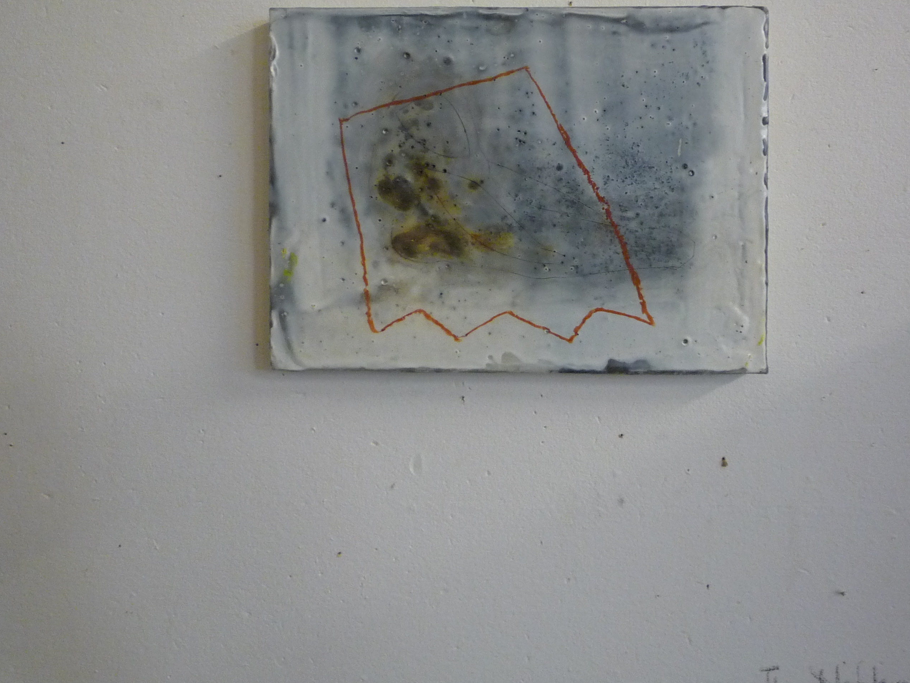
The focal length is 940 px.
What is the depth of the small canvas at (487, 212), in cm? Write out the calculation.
Edges: (268, 197), (765, 194)
True span ≈ 24.0 cm
Apparent span = √((765 − 268)² + (197 − 194)²) = 497 px
Distance from the camera = focal length × true span / apparent span = 940 × 24.0 / 497 = 45.4 cm
